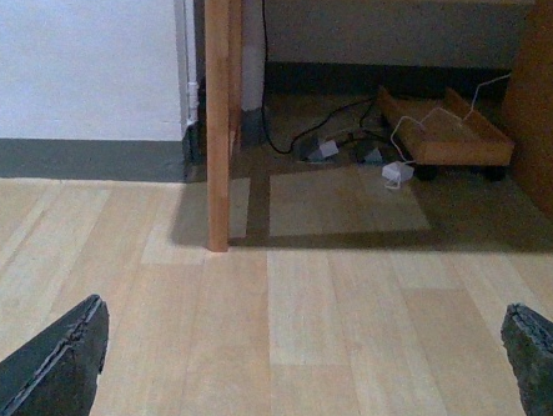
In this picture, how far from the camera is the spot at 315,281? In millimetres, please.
Approximately 920 mm.
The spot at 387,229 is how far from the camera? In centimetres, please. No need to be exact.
108 cm, roughly.
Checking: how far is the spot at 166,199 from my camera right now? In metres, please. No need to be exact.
Approximately 1.14 m.
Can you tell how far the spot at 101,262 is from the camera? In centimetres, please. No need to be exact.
Roughly 93 cm from the viewpoint.
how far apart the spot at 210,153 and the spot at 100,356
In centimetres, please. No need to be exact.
Close to 79 cm.
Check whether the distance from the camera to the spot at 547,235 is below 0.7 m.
No
